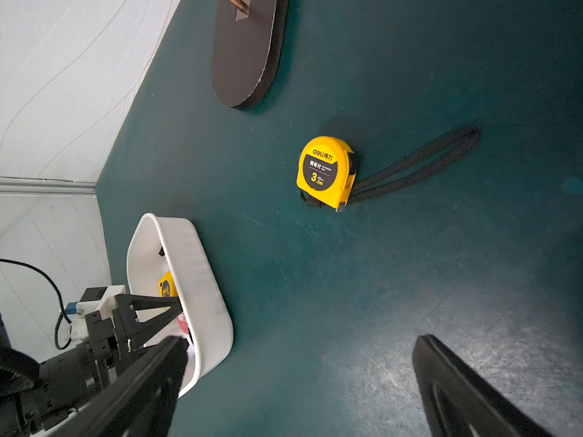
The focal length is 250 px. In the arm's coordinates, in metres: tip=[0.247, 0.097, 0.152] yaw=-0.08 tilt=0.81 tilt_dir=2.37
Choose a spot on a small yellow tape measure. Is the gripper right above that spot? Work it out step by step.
Small yellow tape measure: pixel (326, 172)
Where the gripper would land: (404, 280)
Gap right in the picture ≈ -0.059 m
Gap up in the picture ≈ 0.090 m
Picture right, in the arm's axes = (cos(yaw), sin(yaw)) = (cos(-0.08), sin(-0.08)) = (0.997, -0.080)
Picture up, in the arm's axes = (-sin(yaw), cos(yaw)) = (0.080, 0.997)
Move = gap right × picture right + gap up × picture up = -0.059 × (0.997, -0.080) + 0.090 × (0.080, 0.997) = (-0.052, 0.094) m
Goal = tip + move = (0.247, 0.097) + (-0.052, 0.094) = (0.195, 0.191) m
Length of the move = √((-0.052)² + 0.094²) = 0.107 m
Lined up (within 0.02 m)? 0.107 ≥ 0.02, so no
